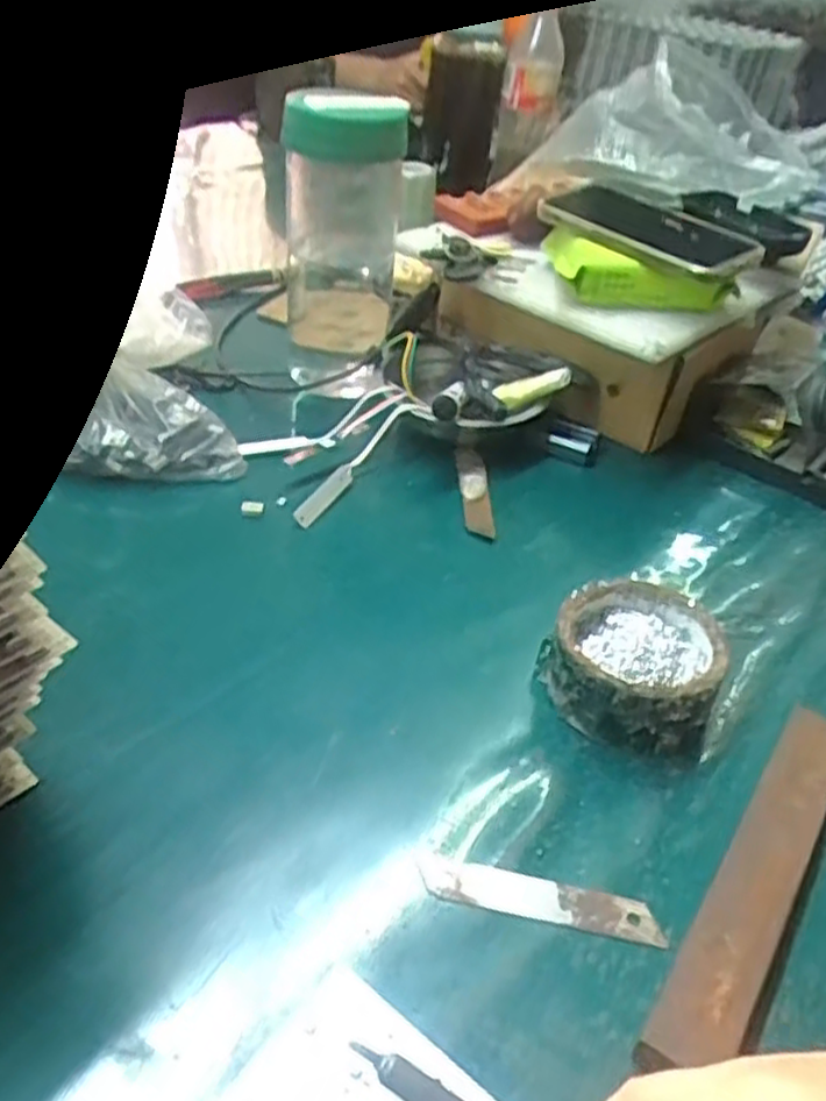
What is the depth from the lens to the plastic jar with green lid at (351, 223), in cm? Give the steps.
Opposite edges: (347, 91), (323, 357)
Actual size across the view: about 19.7 cm
Size in pixels = sqrt((347 - 323)^2 + (357 - 91)^2) = 267 px
Focal length: about 850 px
Depth = focal length * actual size / size in pixels = 850 * 19.7 / 267 = 62.7 cm
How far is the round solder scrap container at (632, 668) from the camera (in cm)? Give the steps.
Opposite edges: (542, 643), (716, 701)
Actual size across the view: about 9.2 cm
Size in pixels = sqrt((716 - 542)^2 + (701 - 643)^2) = 183 px
Depth = focal length * actual size / size in pixels = 850 * 9.2 / 183 = 42.7 cm
